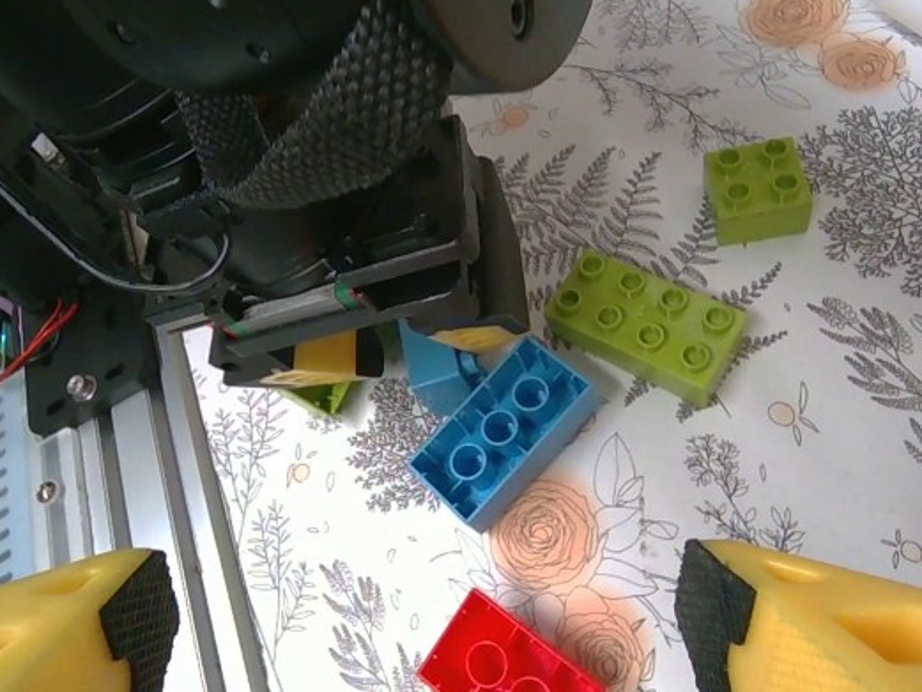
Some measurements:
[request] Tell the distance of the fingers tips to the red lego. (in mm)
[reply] 132 millimetres.
